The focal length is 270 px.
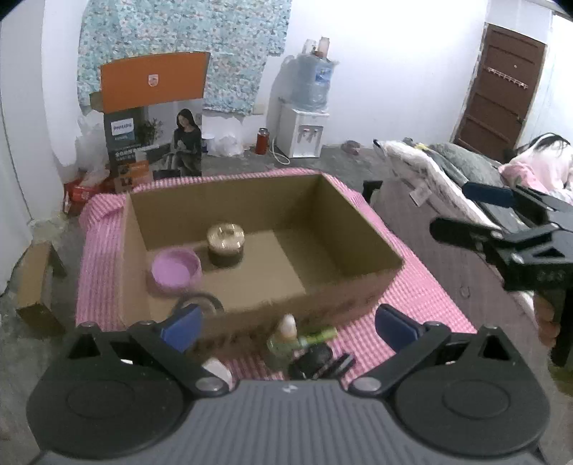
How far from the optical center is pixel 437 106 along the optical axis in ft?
7.311

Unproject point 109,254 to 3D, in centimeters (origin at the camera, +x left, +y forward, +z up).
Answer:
(29.6, 37.0, -1.4)

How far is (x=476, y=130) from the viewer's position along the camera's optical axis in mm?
2307

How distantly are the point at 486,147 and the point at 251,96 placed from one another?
8.350ft

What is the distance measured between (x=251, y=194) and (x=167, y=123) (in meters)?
0.863

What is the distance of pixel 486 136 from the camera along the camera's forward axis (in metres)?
2.202

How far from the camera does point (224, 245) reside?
1.230ft

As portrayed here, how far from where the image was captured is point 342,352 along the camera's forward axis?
1.067 ft

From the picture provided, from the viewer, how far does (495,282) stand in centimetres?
54.2

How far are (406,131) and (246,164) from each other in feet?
5.614

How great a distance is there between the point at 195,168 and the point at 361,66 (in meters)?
1.574

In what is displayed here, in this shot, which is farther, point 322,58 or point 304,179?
point 322,58

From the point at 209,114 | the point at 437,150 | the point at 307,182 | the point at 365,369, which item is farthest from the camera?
the point at 209,114

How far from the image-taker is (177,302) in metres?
0.327

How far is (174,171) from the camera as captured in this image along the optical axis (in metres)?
1.160

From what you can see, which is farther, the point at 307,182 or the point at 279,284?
the point at 307,182

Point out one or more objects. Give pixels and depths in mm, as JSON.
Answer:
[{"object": "box", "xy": [358, 229], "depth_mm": 368}, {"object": "jar", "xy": [226, 245], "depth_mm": 376}, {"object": "small bottle", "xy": [287, 338], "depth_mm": 247}]

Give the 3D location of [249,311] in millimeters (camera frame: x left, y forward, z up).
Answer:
(35, 232, -59)
